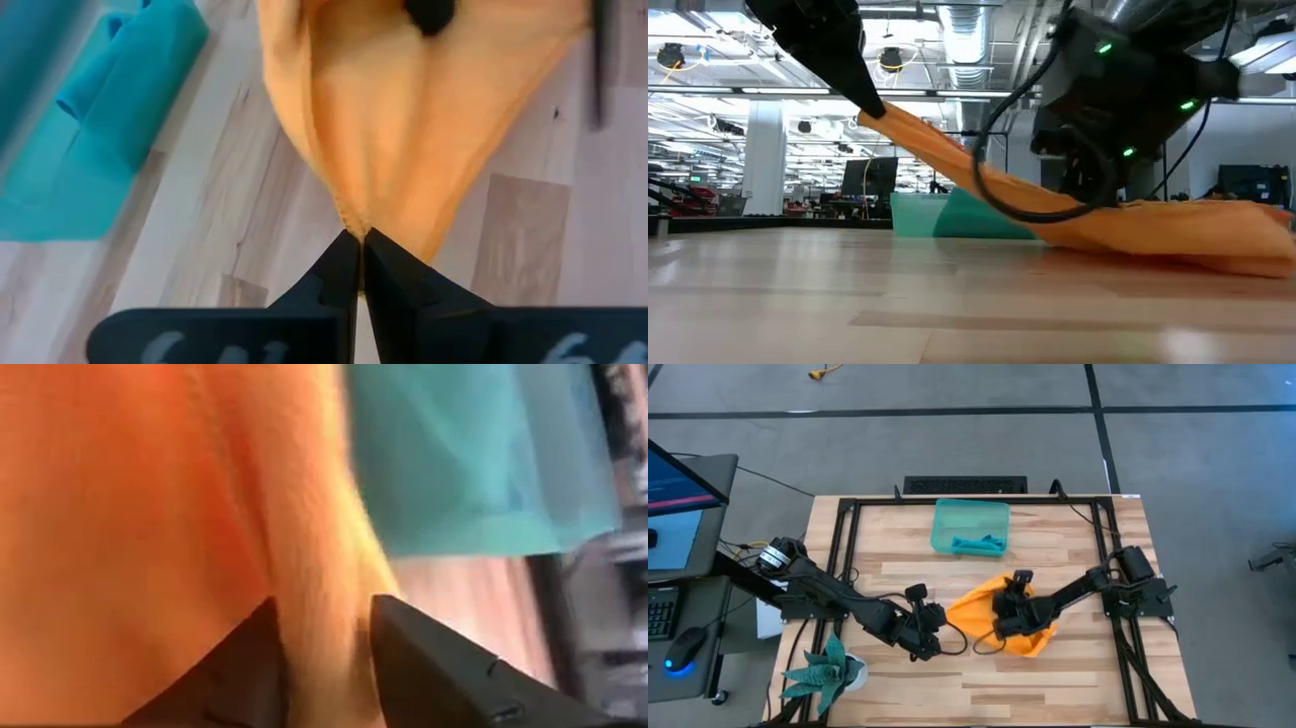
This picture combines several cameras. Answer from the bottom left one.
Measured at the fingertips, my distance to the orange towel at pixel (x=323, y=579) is 0.018 m.
